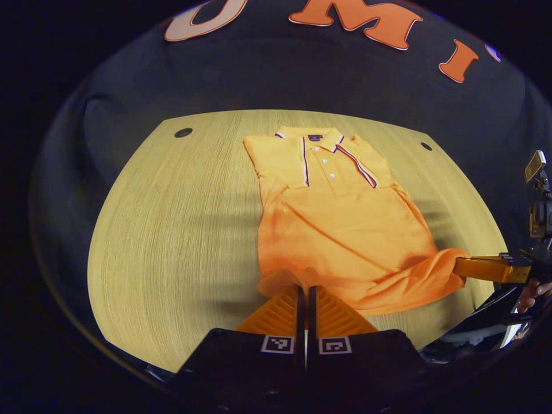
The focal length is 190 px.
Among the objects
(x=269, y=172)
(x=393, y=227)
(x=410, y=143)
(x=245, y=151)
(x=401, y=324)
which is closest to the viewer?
(x=401, y=324)

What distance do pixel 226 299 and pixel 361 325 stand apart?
19.3 cm

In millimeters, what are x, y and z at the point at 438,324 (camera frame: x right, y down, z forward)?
(268, 237, 155)

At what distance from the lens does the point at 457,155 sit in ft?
1.852

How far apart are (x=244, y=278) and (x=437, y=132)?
1.033m

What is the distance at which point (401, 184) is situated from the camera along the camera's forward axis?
36.1cm

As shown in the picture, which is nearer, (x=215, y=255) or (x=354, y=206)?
(x=215, y=255)

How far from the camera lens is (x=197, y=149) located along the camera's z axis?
16.24 inches

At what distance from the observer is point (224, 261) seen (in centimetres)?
25.0

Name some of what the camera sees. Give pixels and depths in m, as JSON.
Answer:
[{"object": "wooden table", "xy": [168, 230], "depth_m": 0.277}]

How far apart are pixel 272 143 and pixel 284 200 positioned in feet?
0.627

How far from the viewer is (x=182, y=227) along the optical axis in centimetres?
28.2

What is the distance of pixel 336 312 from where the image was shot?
0.313 feet

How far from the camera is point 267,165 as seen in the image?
365mm

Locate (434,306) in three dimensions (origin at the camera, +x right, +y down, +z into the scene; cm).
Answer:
(26.2, 19.8, 17.9)

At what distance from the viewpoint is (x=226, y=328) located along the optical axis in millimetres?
187

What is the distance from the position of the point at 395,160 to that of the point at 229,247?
480 millimetres
